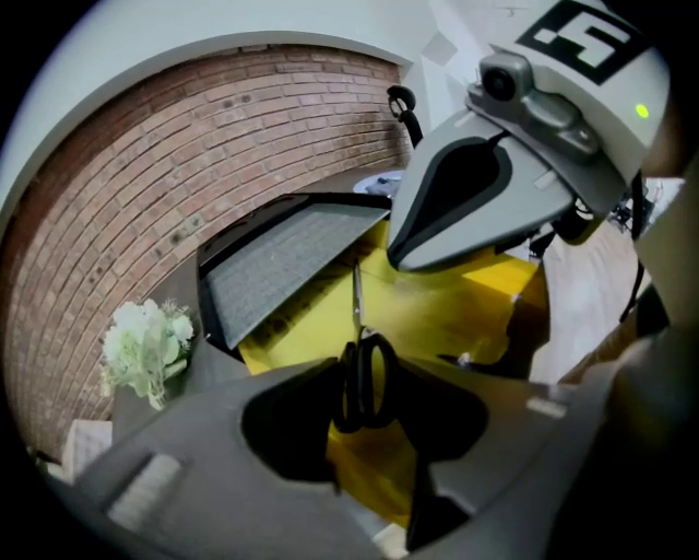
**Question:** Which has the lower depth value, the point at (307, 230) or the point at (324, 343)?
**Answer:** The point at (324, 343)

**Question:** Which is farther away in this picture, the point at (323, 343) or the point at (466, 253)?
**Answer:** The point at (323, 343)

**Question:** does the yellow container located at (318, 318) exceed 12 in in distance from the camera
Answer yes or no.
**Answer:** No

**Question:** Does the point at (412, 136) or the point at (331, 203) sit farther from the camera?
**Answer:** The point at (412, 136)

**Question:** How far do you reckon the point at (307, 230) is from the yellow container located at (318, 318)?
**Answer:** 4.1 in

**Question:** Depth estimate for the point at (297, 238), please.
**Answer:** 7.0 in

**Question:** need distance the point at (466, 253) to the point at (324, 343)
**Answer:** 5.2 in

